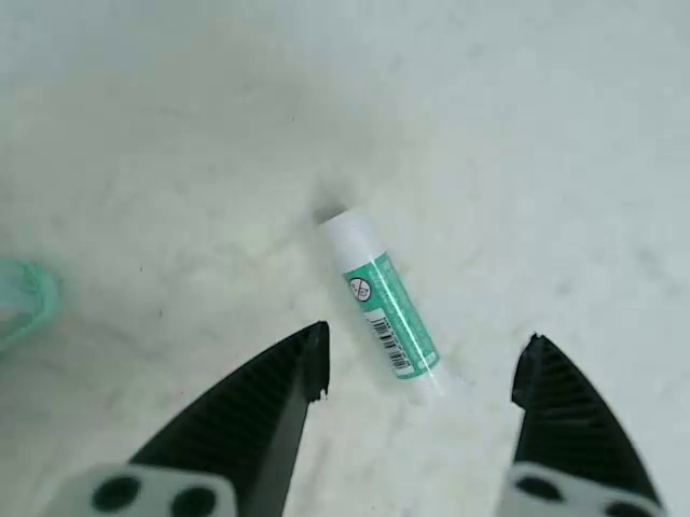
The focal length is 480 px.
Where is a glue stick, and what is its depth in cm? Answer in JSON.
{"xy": [368, 268], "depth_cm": 19.5}
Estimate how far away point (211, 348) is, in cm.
20.3
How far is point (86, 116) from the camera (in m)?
0.193
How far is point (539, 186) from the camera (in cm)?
21.9
